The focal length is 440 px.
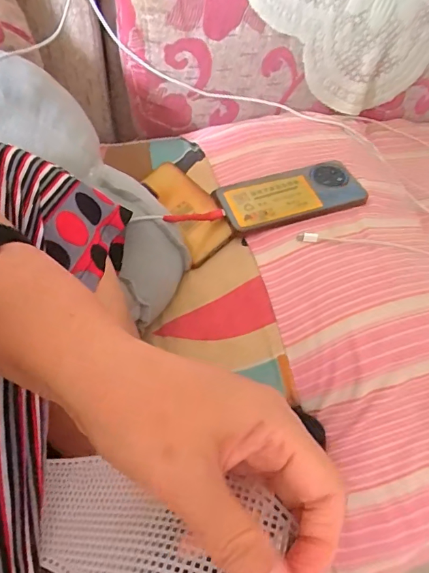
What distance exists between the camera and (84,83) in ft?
2.212

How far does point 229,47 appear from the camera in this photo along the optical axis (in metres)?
0.601

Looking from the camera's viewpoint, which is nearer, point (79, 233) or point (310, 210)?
point (79, 233)

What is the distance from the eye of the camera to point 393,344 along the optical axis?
1.427 ft

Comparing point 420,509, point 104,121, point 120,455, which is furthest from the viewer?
point 104,121

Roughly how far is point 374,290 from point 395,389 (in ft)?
0.330

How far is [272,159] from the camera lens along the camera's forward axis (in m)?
0.561

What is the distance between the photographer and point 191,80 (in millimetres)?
607

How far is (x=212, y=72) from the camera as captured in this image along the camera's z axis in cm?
62.1

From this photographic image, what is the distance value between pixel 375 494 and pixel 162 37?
592 millimetres

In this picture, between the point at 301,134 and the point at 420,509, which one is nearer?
the point at 420,509

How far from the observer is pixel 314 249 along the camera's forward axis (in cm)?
47.2

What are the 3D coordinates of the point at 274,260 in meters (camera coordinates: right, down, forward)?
(0.065, -0.028, 0.472)

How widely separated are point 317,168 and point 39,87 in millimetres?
327

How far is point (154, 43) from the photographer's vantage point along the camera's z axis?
0.584 metres

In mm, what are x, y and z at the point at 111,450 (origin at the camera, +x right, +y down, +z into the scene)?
(-40, 63, 170)

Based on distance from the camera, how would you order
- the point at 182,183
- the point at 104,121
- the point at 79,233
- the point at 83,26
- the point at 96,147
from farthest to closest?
1. the point at 104,121
2. the point at 83,26
3. the point at 182,183
4. the point at 96,147
5. the point at 79,233

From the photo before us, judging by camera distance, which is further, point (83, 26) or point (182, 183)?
point (83, 26)

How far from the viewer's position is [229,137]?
602 millimetres

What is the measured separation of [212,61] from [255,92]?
8.9 centimetres

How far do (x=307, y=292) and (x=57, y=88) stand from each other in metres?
0.361

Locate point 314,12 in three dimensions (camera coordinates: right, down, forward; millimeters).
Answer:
(140, -380, 612)

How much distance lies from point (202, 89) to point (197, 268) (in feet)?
0.918
